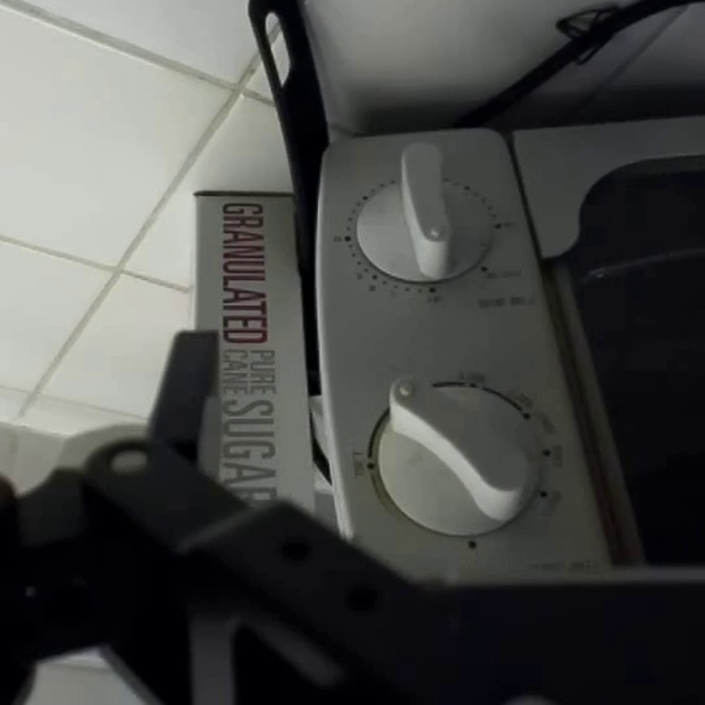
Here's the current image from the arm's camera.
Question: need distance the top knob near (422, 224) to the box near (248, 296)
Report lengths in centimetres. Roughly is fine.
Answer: 9 centimetres

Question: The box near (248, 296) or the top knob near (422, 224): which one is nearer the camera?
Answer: the top knob

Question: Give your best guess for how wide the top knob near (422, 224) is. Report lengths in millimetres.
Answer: 38 millimetres

